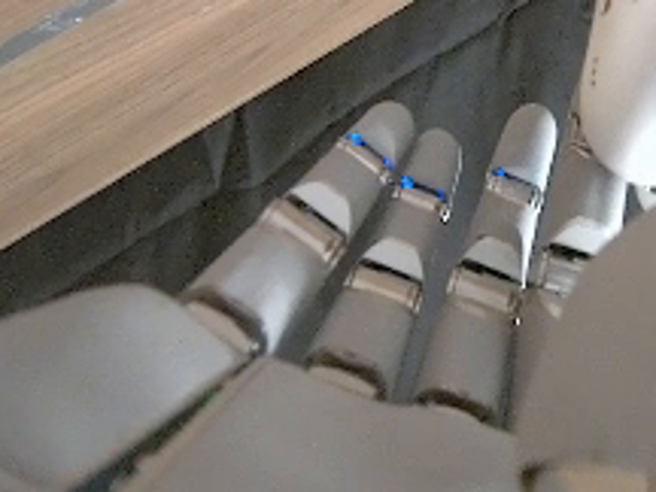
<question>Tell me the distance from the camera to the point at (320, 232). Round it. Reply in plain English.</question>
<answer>The picture puts the point at (320, 232) at a depth of 13 cm.</answer>
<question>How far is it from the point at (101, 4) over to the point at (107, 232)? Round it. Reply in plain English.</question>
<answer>Taking depth into account, the point at (101, 4) and the point at (107, 232) are 29 cm apart.</answer>
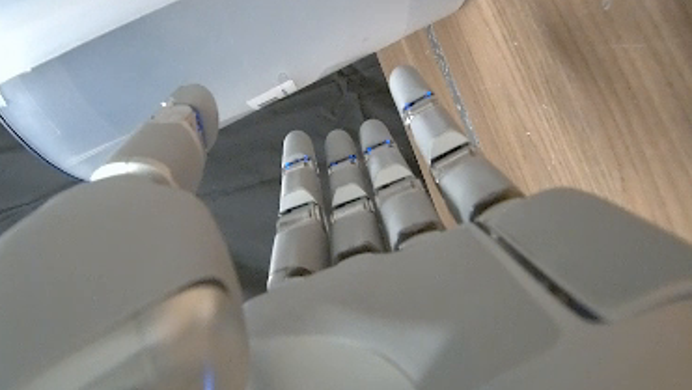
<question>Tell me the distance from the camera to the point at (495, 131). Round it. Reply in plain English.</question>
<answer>The picture puts the point at (495, 131) at a depth of 31 cm.</answer>
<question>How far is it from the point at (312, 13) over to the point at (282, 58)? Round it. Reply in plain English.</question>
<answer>Taking depth into account, the point at (312, 13) and the point at (282, 58) are 3 cm apart.</answer>
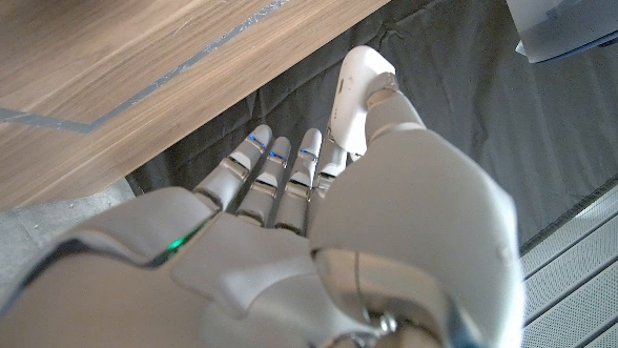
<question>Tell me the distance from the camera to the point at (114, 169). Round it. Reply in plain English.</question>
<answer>The picture puts the point at (114, 169) at a depth of 50 cm.</answer>
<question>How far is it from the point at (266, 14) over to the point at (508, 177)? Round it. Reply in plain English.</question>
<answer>Taking depth into account, the point at (266, 14) and the point at (508, 177) are 81 cm apart.</answer>
